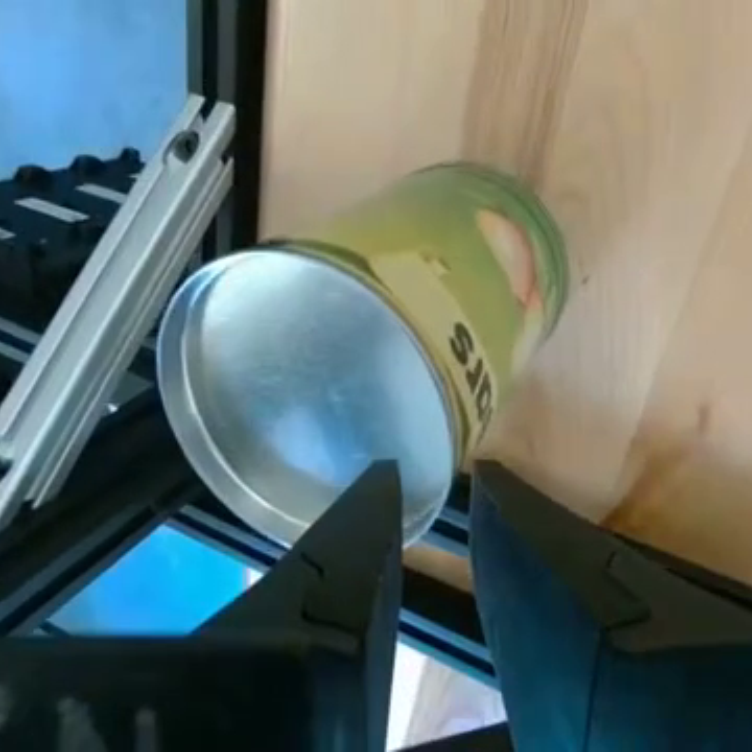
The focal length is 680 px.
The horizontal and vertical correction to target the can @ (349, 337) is two centimetres left and two centimetres up.
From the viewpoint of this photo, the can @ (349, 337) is twelve centimetres away.
